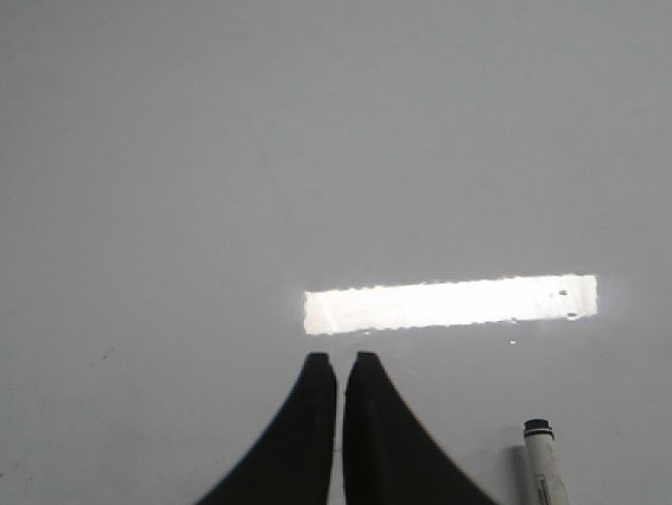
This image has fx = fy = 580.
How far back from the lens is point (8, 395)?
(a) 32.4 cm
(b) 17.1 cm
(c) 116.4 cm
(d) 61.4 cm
a

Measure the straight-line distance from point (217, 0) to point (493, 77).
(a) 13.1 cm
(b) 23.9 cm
b

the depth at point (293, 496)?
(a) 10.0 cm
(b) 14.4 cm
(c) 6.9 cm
c

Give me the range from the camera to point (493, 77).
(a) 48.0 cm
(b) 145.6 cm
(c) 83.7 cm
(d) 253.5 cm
a

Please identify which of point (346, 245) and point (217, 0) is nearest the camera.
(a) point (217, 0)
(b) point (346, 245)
b

